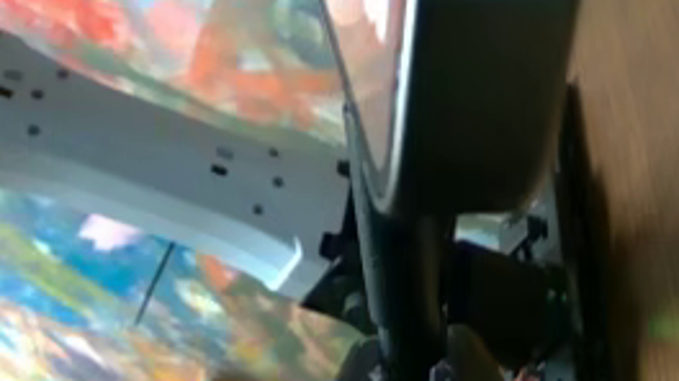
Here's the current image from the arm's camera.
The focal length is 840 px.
Operator: depth check: the spot at (618, 212) vs the spot at (219, 202), which is farther
Robot: the spot at (618, 212)
Operator: depth check: the spot at (291, 173) vs the spot at (137, 37), which is farther
Robot: the spot at (137, 37)
Operator: depth check: the spot at (227, 330) vs the spot at (9, 166), which is farther
Robot: the spot at (227, 330)
Operator: What's the range from the camera to the spot at (63, 238) (cm)?
Robot: about 148.1 centimeters
Operator: Find the real distance, not the image one, between the spot at (291, 173) and the spot at (63, 238). I need it in cm.
Robot: about 113.8 centimeters
Operator: Roughly how far is the spot at (219, 202) from the spot at (9, 166) in the actual scene (cm)?
Robot: about 9.8 centimeters
Operator: what's the real distance the spot at (618, 212) to the spot at (137, 37)
I need it in cm.
Robot: about 76.2 centimeters
